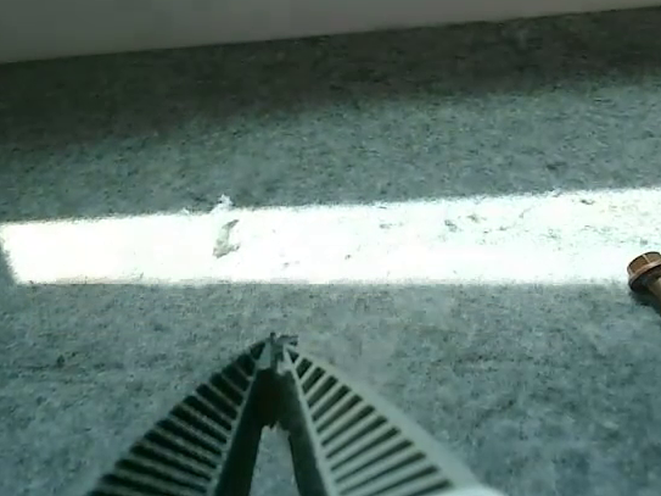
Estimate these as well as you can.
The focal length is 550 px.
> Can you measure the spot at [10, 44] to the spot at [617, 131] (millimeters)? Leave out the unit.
452
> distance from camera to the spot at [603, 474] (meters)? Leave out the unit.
0.198
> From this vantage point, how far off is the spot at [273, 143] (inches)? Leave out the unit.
13.7
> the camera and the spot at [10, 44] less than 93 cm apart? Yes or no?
yes
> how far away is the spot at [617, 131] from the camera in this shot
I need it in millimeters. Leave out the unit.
329
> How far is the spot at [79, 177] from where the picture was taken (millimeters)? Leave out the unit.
340
